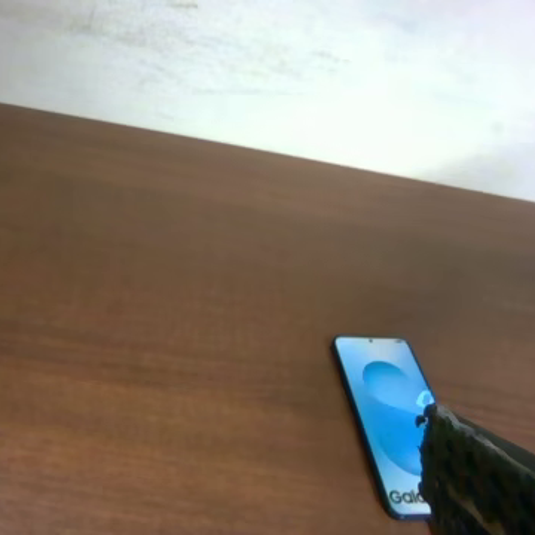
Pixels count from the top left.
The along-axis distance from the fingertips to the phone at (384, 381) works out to 25.7 cm.
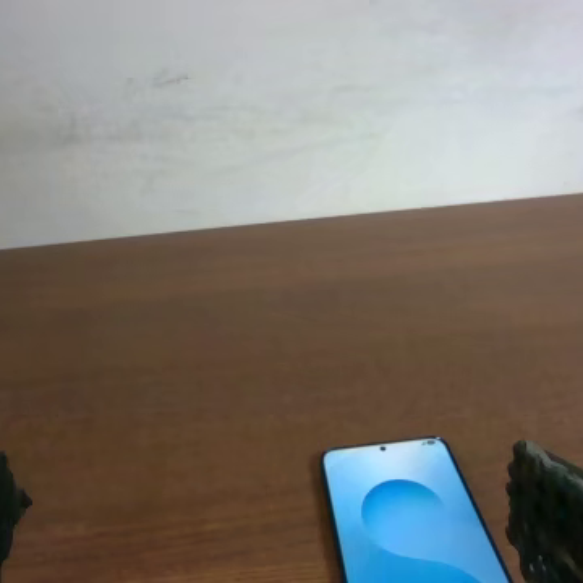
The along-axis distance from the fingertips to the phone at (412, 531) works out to 11.2 cm.
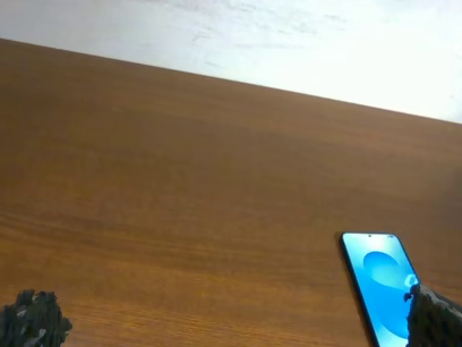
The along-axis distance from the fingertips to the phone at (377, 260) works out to 26.5 cm.
